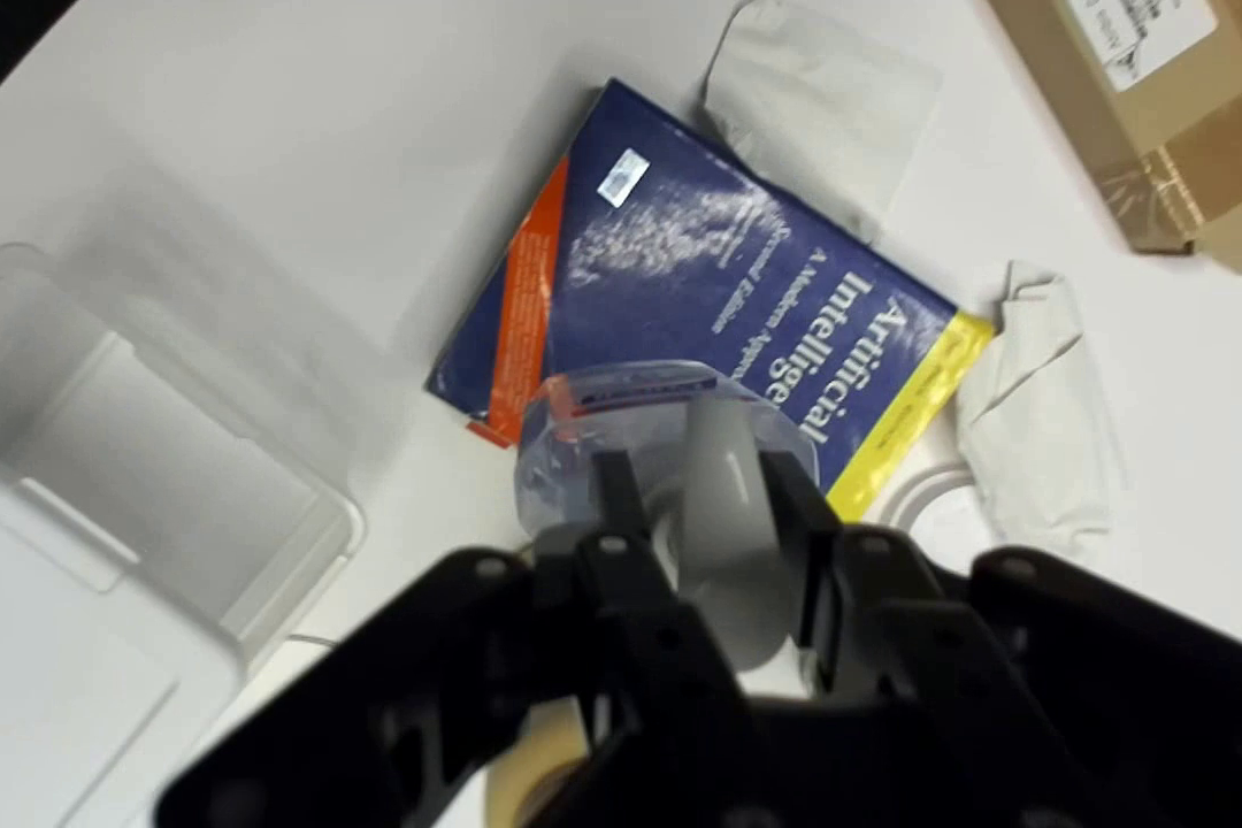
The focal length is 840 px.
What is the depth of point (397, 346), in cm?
48.2
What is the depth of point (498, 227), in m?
0.471
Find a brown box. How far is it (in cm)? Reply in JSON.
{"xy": [1162, 105], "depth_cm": 42.3}
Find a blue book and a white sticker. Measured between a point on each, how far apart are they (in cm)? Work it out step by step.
Blue book: at (672, 262), depth ≈ 43.4 cm
White sticker: at (630, 168), depth ≈ 42.4 cm
Offset in the image plane ≈ 5.1 cm
Depth offset = 43.4 - 42.4 = 1.0 cm
Total distance = √(offset in the image plane² + depth offset²) = √(5.1² + 1.0²) = 5.2 cm
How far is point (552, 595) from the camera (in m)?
0.122
